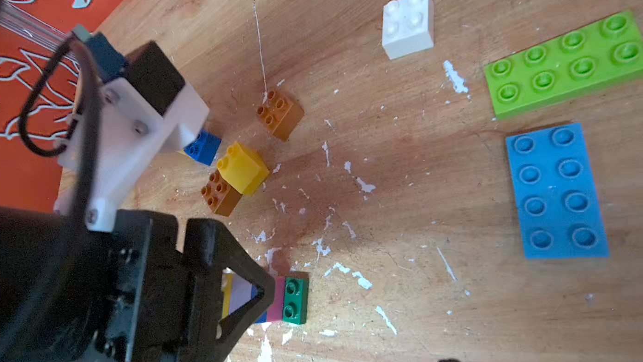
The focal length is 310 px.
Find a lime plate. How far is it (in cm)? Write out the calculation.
Pixel: (567, 63)
Endpoints: (556, 37), (575, 93)
Span in pixels = sqrt((575 - 556)^2 + (93 - 37)^2) = 59 px
Real span: about 3.3 cm
Distance = focal length * real span / span in pixels = 310 * 3.3 / 59 = 17.3 cm
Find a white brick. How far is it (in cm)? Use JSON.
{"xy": [407, 24], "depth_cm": 21.9}
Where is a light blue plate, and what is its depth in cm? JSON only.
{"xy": [556, 192], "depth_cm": 16.0}
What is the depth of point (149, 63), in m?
0.164
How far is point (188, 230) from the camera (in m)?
0.159
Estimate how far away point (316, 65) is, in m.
0.289
